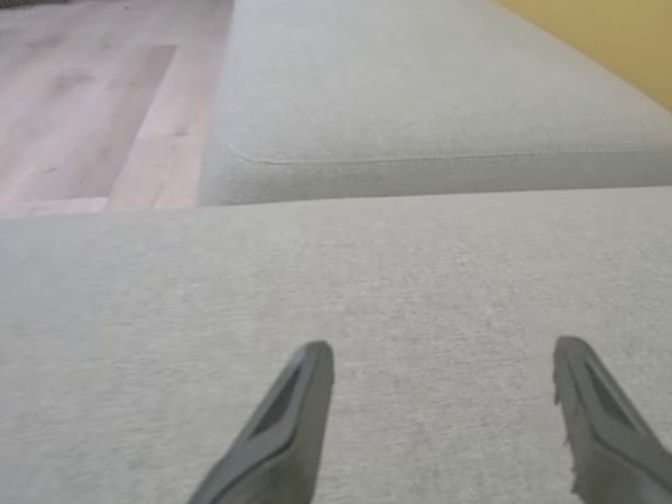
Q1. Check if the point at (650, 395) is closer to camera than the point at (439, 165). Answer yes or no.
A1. yes

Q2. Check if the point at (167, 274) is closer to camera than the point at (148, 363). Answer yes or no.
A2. no

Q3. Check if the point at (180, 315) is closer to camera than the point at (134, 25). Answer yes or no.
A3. yes

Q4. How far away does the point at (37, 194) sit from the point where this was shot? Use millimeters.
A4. 1260 mm

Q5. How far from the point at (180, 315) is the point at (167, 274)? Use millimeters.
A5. 42 mm

